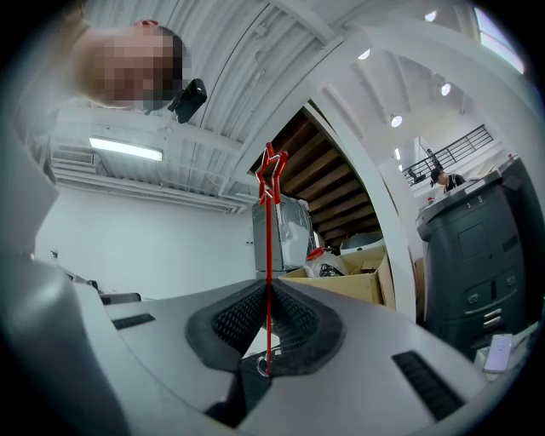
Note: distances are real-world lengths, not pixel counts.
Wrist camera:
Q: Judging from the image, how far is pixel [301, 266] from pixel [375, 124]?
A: 334 cm
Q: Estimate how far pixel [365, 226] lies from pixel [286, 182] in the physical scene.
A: 167 cm
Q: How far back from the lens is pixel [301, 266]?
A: 116 cm
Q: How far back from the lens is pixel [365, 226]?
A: 206 cm
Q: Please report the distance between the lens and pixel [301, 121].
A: 137 cm
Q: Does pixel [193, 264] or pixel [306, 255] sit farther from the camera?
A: pixel [193, 264]
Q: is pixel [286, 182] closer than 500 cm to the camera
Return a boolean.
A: true
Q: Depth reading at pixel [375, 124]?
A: 202 cm
